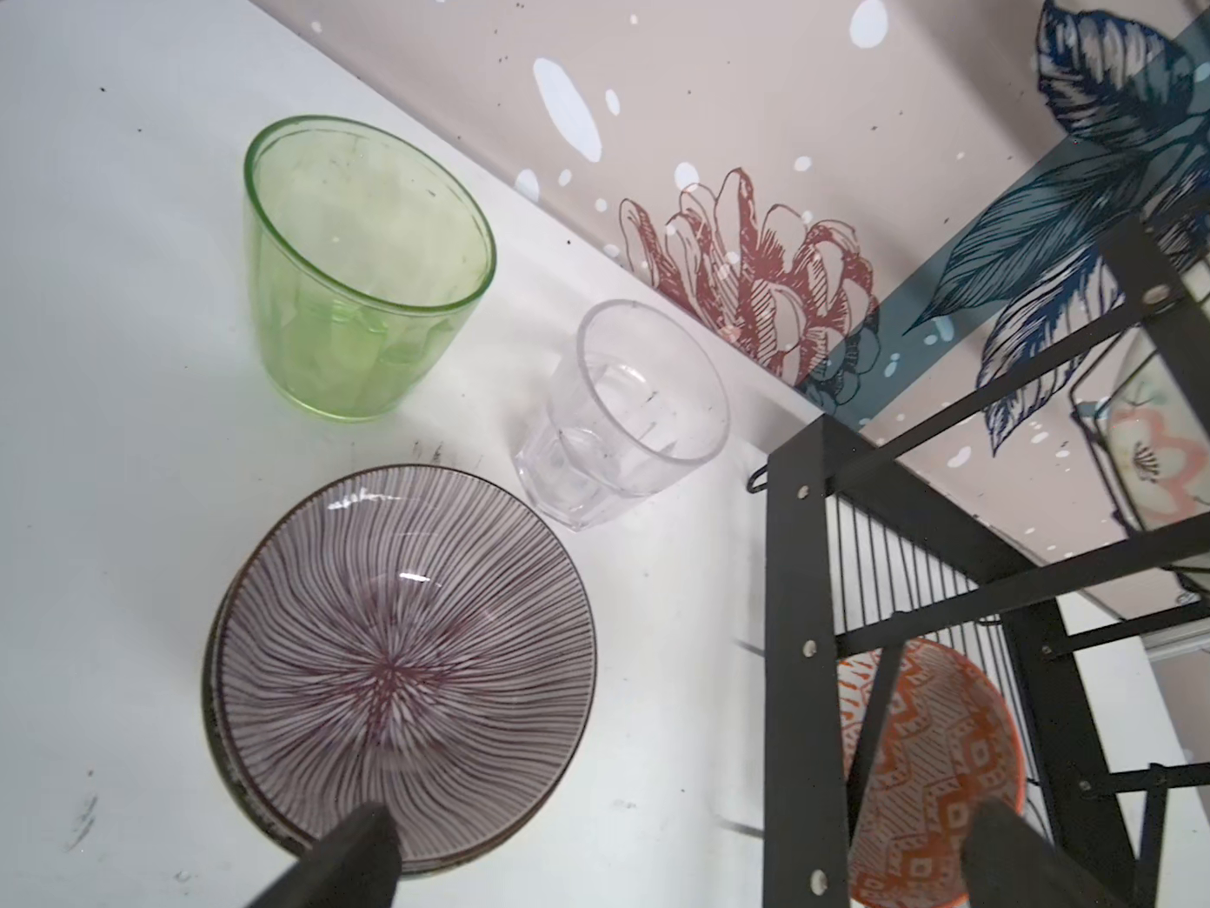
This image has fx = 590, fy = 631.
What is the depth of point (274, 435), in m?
0.246
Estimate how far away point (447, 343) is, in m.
0.239
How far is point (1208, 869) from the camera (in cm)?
60.0
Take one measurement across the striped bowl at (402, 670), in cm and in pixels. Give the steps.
Real size ≈ 11.5 cm
Edge pixels: (211, 628), (591, 705)
Apparent size = sqrt((591 - 211)^2 + (705 - 628)^2) = 388 px
